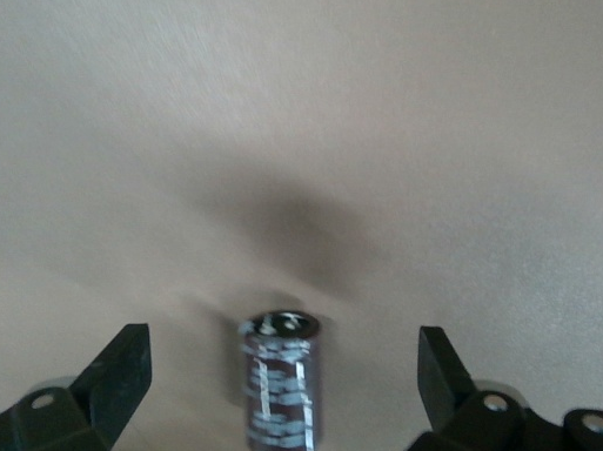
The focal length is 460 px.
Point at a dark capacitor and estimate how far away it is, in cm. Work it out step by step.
Position in the image: (281, 379)
Endpoints: (247, 382), (319, 382)
Size in pixels = 319 - 247 = 72 px
Real size ≈ 2.7 cm
Depth = focal length · real size / size in pixels = 460 · 2.7 / 72 = 17.2 cm
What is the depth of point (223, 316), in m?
0.19
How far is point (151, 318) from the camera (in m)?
0.19
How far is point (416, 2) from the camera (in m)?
0.17
